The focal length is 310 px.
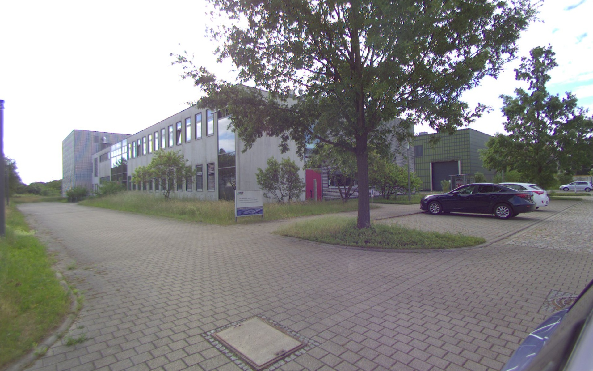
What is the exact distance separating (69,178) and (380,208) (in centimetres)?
6205

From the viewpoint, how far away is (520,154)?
31117mm

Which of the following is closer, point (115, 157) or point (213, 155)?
point (213, 155)

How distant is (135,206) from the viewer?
67.6 ft

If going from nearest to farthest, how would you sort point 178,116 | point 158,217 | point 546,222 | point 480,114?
1. point 480,114
2. point 546,222
3. point 158,217
4. point 178,116

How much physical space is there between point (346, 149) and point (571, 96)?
30.4 meters

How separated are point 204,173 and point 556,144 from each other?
96.3 feet

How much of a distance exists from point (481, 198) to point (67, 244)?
49.0ft

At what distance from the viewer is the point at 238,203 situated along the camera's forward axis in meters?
11.7

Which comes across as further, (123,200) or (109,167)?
(109,167)

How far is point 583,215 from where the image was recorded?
43.7 feet

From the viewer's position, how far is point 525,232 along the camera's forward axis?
8.78 metres

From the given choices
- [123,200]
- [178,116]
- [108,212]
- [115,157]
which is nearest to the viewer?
[108,212]

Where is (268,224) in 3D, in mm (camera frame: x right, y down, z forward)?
(-847, 1433, 10778)

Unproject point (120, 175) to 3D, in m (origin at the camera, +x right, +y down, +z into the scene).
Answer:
(-23.04, -0.85, 41.00)

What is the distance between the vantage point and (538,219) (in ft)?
38.8

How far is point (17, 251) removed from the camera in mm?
6761

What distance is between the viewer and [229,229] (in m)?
9.90

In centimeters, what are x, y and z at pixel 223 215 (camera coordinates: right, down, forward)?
(-281, 133, 1245)

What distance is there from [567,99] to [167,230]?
1357 inches

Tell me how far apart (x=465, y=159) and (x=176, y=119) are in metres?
46.0

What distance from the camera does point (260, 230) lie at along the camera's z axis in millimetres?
9528

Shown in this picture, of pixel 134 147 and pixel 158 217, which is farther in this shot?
pixel 134 147
